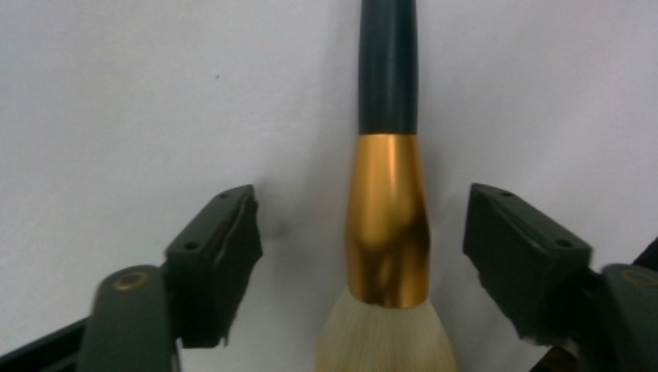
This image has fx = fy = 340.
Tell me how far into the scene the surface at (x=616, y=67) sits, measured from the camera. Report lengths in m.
0.11 m

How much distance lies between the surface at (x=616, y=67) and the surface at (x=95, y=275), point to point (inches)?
7 in

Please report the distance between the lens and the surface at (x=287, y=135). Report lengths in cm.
11 cm

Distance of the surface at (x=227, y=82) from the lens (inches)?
4 in

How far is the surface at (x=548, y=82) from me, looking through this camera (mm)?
110 mm

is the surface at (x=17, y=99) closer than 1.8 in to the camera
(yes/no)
no

